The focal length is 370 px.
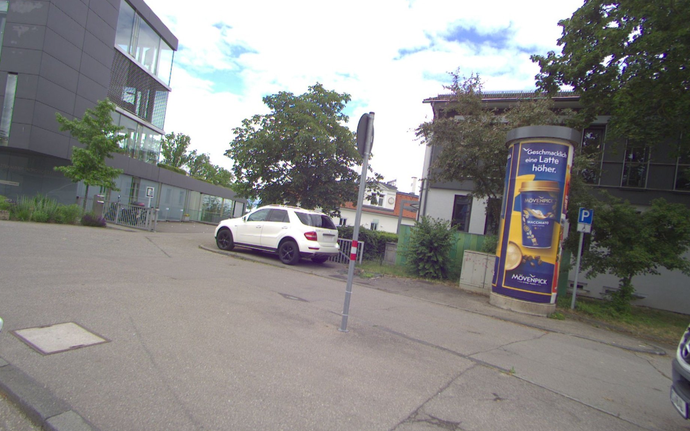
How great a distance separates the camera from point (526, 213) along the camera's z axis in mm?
8457

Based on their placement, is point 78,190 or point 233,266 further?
point 78,190

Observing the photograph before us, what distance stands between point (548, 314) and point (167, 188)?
2887 centimetres

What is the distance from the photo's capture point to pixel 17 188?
1990cm

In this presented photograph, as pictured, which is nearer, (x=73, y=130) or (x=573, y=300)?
(x=573, y=300)

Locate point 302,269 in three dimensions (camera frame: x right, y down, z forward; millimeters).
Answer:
(-1289, 1585, 11242)

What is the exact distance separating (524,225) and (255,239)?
814cm

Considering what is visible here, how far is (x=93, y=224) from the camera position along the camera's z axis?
1588 centimetres

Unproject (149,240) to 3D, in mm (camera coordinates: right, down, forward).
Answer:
(-7290, 916, 13794)

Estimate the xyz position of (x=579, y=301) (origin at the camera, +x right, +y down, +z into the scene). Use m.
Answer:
(7.77, 2.77, 12.09)

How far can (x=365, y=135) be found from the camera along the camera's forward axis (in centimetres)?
510

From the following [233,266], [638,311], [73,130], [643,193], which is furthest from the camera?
[73,130]

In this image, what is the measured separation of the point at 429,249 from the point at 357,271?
8.93ft

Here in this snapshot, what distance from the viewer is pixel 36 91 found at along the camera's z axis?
655 inches

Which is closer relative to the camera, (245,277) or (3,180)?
(245,277)

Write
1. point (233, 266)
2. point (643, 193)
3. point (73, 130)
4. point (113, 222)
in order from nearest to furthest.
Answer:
1. point (233, 266)
2. point (643, 193)
3. point (73, 130)
4. point (113, 222)

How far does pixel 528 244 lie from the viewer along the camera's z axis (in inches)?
328

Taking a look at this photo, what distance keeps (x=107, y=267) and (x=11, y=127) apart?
14.5 meters

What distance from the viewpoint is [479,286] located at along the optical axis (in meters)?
11.2

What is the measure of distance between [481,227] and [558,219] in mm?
8382

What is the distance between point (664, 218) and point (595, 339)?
5.64 meters

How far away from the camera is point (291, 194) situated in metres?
16.8

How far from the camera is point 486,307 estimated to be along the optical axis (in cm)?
832
